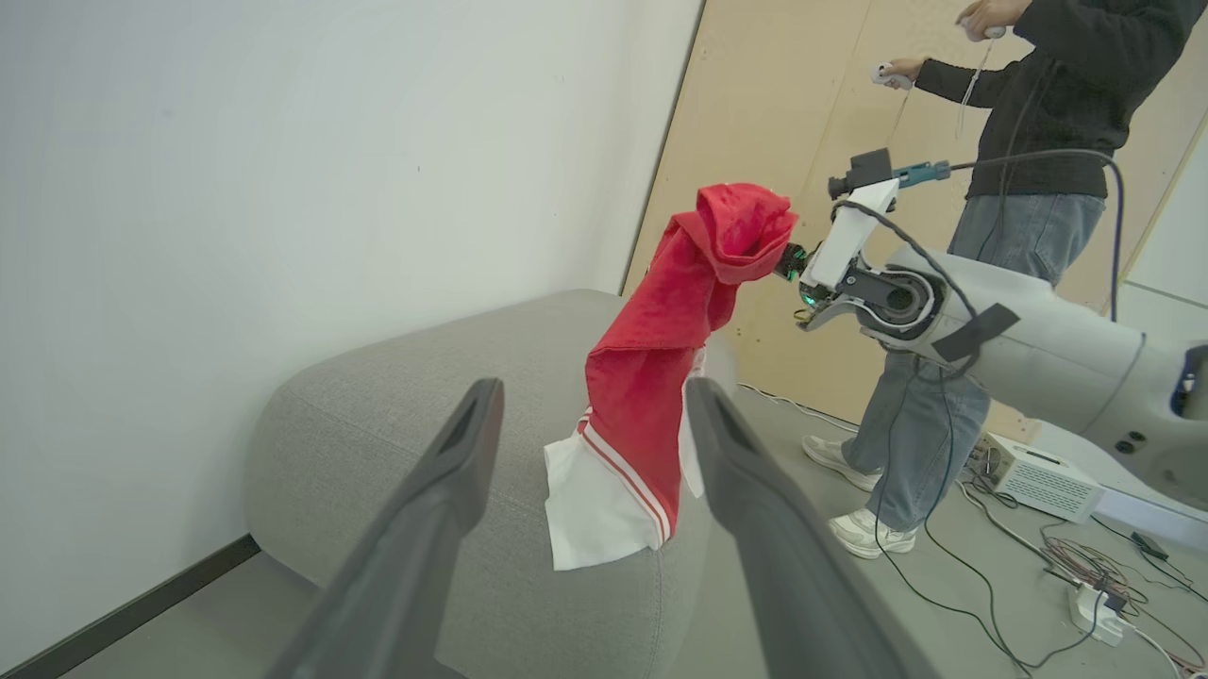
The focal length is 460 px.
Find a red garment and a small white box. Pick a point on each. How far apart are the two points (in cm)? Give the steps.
Red garment: at (652, 361), depth ≈ 38.6 cm
Small white box: at (1050, 487), depth ≈ 143.5 cm
Difference across the image ≈ 149.5 cm
Depth difference = 143.5 − 38.6 = 104.9 cm
Straight-line distance = √(difference across the image² + depth difference²) = √(149.5² + 104.9²) = 182.6 cm
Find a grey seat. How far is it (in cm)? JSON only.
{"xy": [585, 623], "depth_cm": 41.5}
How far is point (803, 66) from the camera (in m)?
1.54
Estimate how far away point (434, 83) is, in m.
0.65
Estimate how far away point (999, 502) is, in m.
1.46
